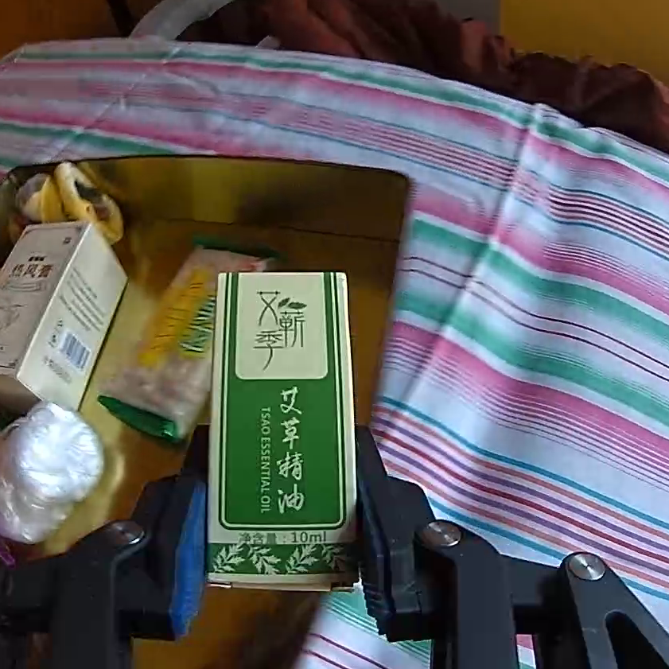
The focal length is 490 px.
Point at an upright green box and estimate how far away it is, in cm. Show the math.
Pixel: (281, 415)
Edge pixels: (210, 431), (356, 431)
Size in pixels = 356 - 210 = 146 px
Actual size ~ 3.2 cm
Depth = focal length * actual size / size in pixels = 490 * 3.2 / 146 = 10.7 cm
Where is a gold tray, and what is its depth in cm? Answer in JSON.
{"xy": [361, 200], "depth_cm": 23.3}
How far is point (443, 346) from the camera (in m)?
0.22
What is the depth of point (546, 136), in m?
0.29
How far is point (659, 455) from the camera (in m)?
0.17
